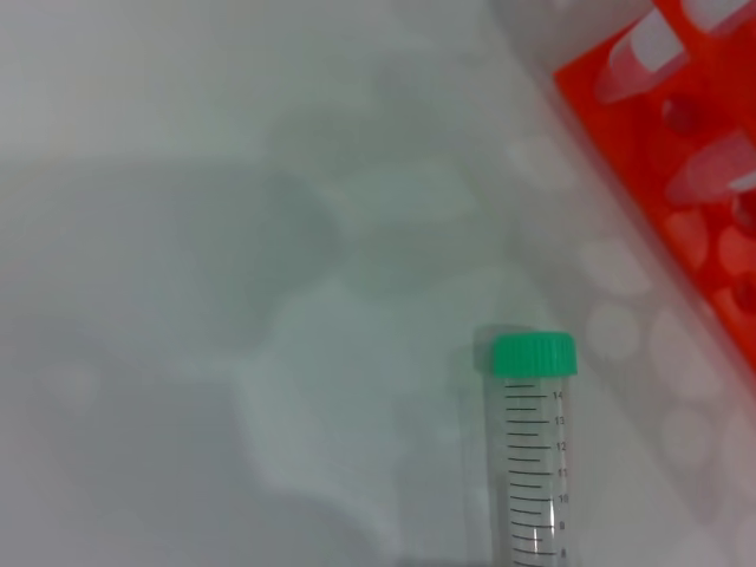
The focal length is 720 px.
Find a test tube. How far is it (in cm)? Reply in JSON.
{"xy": [534, 363], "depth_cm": 17.6}
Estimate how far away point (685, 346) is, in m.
0.206
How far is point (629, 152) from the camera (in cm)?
20.2
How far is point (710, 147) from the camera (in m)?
0.183
